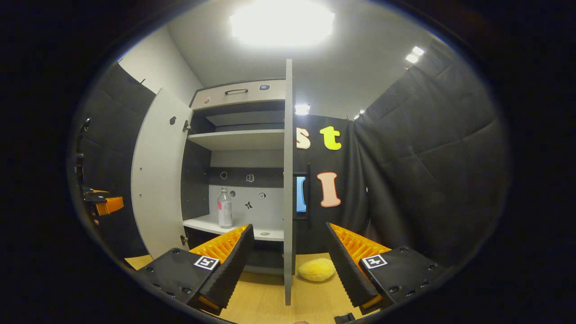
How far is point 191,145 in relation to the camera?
0.643 meters

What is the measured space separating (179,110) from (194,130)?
153 millimetres

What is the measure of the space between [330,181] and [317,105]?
2211 mm

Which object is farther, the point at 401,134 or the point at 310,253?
the point at 310,253

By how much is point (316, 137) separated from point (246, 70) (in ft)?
6.521

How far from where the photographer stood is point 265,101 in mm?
564

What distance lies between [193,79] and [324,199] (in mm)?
3138

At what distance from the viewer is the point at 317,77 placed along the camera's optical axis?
1.980 meters

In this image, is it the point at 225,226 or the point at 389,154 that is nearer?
the point at 225,226

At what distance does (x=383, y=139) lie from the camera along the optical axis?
896mm

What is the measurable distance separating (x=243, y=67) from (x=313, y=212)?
261.1cm

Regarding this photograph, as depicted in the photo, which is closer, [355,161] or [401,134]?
[401,134]

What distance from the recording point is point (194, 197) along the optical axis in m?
0.658

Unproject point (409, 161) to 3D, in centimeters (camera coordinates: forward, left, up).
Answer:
(65.2, -73.7, 2.9)

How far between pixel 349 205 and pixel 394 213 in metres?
0.381

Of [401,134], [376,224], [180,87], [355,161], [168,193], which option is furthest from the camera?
[180,87]

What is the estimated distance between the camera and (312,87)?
7.313ft

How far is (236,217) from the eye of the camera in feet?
2.481

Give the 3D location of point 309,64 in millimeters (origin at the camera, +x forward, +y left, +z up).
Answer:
(1713, -331, 1800)

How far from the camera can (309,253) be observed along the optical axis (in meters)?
0.940

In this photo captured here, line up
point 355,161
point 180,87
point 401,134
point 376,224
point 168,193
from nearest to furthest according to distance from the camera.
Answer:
point 168,193 → point 401,134 → point 376,224 → point 355,161 → point 180,87

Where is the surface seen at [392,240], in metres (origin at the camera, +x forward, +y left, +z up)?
(0.666, -0.713, -0.577)

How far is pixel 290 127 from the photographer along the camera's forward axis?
0.266 metres
